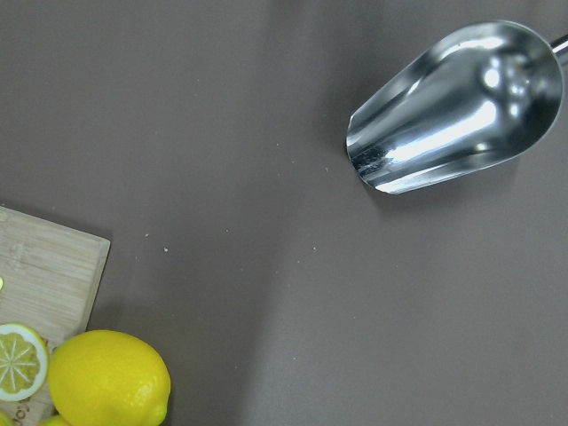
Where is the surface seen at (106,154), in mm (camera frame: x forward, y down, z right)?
(336, -47, -147)

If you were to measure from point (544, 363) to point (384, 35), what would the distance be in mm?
284

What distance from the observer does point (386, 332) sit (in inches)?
12.61

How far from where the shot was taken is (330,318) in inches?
12.71

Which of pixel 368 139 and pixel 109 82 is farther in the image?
pixel 109 82

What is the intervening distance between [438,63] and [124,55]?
0.248 m

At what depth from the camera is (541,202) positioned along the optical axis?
316 millimetres

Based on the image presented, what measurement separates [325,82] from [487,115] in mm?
124

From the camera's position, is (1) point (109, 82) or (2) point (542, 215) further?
(1) point (109, 82)

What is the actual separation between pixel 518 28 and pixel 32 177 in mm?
384

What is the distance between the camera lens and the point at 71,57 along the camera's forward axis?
0.340 m

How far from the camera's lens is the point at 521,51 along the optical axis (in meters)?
0.283

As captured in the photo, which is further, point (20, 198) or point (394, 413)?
point (20, 198)

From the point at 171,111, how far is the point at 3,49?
15.5cm

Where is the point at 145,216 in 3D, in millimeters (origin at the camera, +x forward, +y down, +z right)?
(333, 4, -113)

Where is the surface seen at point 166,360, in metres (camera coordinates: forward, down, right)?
(0.328, 0.119, -0.095)

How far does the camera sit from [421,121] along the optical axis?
0.304 m

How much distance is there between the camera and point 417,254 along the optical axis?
32.1cm

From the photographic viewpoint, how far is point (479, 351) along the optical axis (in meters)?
0.316

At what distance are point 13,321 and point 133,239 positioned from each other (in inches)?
4.30

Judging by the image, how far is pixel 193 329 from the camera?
32.8 cm
